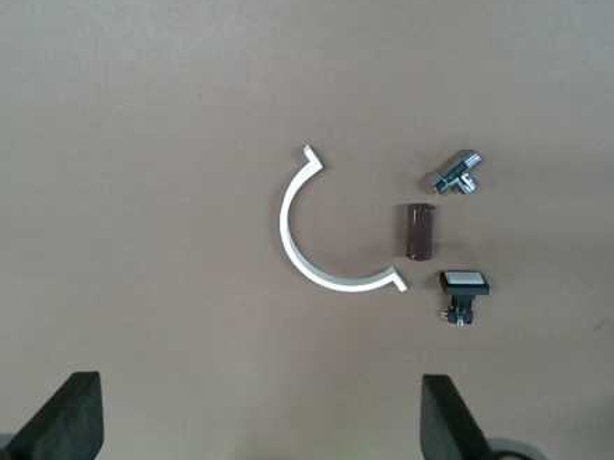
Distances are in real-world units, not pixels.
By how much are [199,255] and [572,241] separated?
1.437 feet

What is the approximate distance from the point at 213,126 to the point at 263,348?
11.07 inches

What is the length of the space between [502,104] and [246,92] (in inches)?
11.14

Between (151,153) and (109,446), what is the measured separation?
0.405m

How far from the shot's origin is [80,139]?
62.0cm

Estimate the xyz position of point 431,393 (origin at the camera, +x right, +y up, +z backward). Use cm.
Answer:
(3.3, -4.3, -14.6)

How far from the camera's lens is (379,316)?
0.667m

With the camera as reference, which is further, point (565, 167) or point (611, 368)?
point (611, 368)

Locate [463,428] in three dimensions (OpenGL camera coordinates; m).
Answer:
(0.035, -0.044, -0.123)

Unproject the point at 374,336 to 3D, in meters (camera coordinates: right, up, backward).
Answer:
(0.082, -0.129, -0.675)

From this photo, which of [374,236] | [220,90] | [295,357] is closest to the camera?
[220,90]

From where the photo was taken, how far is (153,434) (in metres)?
0.726

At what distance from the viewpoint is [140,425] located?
723mm

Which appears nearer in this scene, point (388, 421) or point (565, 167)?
point (565, 167)

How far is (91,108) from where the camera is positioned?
0.609m

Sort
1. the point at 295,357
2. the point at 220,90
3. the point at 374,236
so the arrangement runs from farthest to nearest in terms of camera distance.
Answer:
1. the point at 295,357
2. the point at 374,236
3. the point at 220,90

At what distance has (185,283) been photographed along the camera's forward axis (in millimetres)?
665

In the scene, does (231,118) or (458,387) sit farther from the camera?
(458,387)

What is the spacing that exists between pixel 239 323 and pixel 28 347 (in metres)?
0.280

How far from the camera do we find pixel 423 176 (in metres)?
0.618

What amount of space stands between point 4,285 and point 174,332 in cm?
22.1

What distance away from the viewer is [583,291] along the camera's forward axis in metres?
0.649

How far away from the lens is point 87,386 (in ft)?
0.471
